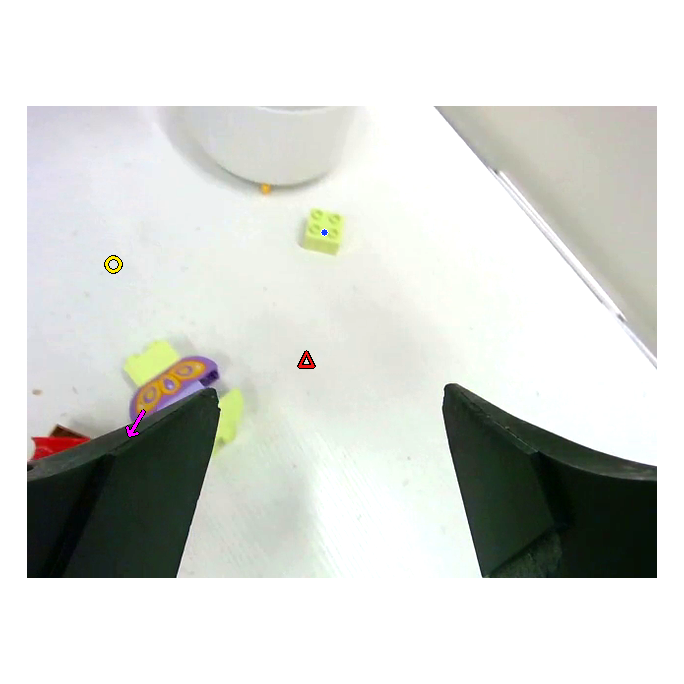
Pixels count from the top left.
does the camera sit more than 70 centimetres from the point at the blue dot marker no
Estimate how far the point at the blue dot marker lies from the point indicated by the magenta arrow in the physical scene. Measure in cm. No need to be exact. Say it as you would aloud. twenty-eight centimetres
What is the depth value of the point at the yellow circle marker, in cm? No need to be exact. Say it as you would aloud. thirty-one centimetres
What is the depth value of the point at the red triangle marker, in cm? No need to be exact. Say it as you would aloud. thirty-two centimetres
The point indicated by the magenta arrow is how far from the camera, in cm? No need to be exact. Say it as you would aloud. ten centimetres
